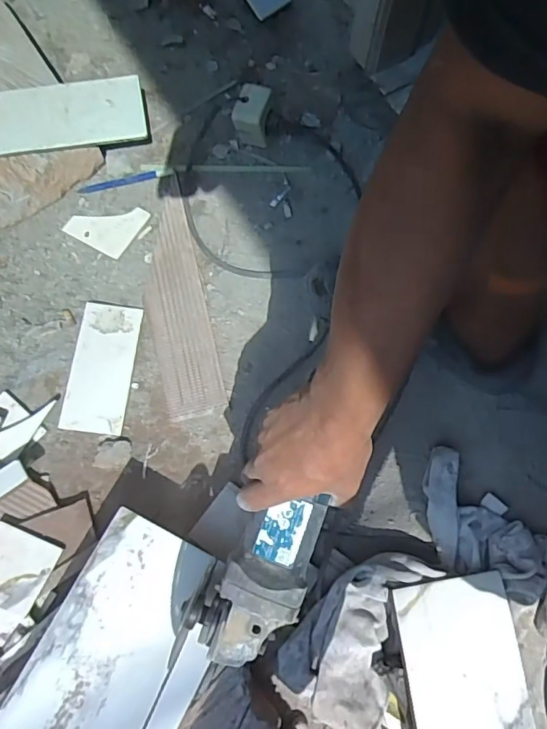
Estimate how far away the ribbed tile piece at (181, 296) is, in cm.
67.4
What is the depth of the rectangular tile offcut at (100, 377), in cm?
65.0
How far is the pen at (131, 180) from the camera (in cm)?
72.4
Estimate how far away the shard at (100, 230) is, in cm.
70.7
